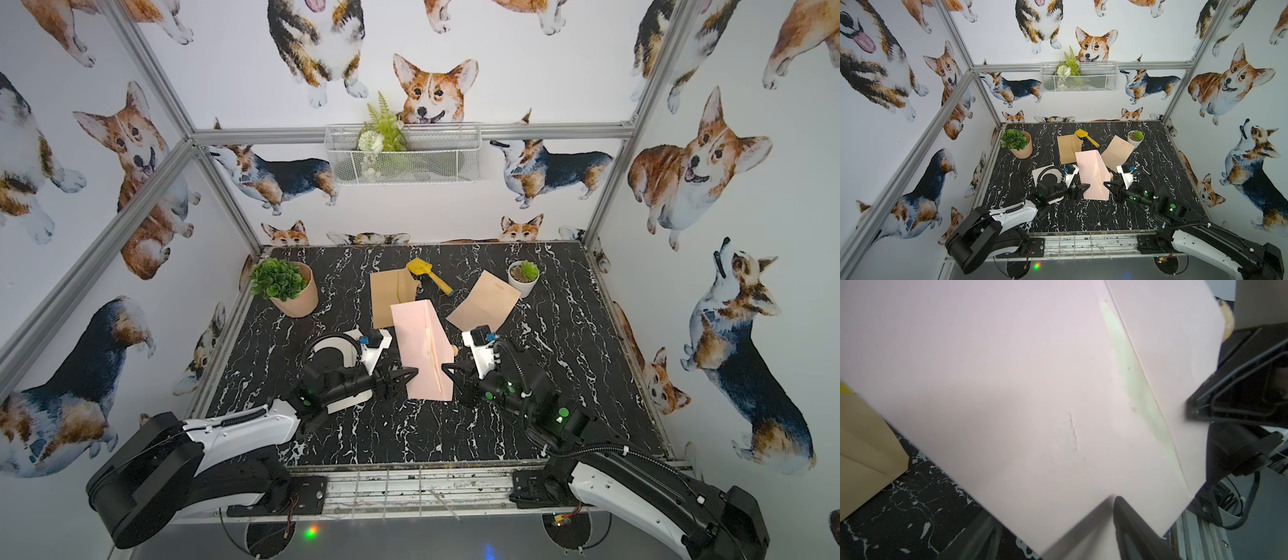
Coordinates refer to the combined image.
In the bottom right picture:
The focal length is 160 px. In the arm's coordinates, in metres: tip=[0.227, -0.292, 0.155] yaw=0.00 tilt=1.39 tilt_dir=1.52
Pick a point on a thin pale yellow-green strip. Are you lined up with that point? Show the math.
Thin pale yellow-green strip: at (1138, 389)
Where the gripper would land, going straight down: (1059, 505)
Error right in the image ≈ 0.022 m
Error up in the image ≈ 0.026 m
Image right, in the arm's axes = (cos(yaw), sin(yaw)) = (cos(0.00), sin(0.00)) = (1.000, 0.000)
Image up, in the arm's axes = (-sin(yaw), cos(yaw)) = (0.000, 1.000)
Move = error right · image right + error up · image up = 0.022 · (1.000, 0.000) + 0.026 · (0.000, 1.000) = (0.022, 0.026) m
Target = tip + move = (0.227, -0.292) + (0.022, 0.026) = (0.249, -0.266) m
Length of the move = √(0.022² + 0.026²) = 0.034 m
Lined up (within 0.02 m)? 0.034 ≥ 0.02, so no
